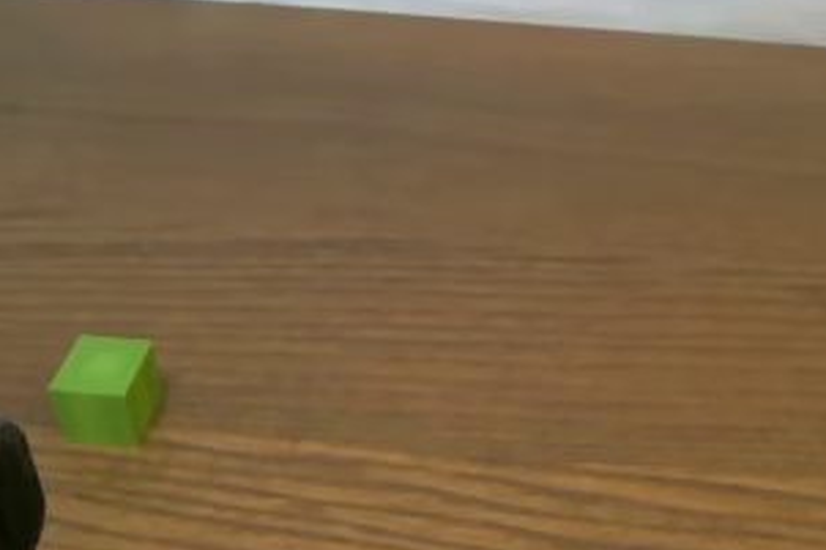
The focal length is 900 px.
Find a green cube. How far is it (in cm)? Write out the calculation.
Location: (108, 387)
Endpoints: (50, 385), (162, 395)
Size in pixels = sqrt((162 - 50)^2 + (395 - 385)^2) = 112 px
Real size: about 3.7 cm
Distance = focal length * real size / size in pixels = 900 * 3.7 / 112 = 29.7 cm
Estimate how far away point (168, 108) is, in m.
0.509
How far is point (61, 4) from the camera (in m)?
0.619
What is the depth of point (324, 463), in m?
0.307
